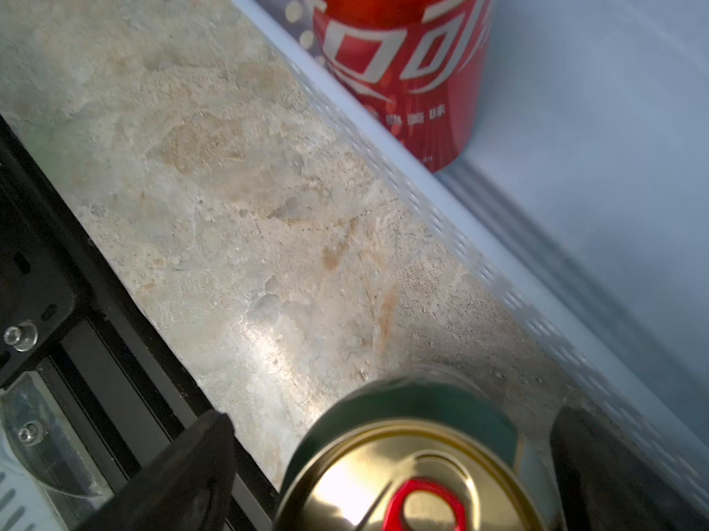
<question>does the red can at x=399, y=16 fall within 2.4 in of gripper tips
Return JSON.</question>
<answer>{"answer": false}</answer>
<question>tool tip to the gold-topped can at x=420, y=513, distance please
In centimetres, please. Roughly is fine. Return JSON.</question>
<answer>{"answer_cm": 2}</answer>
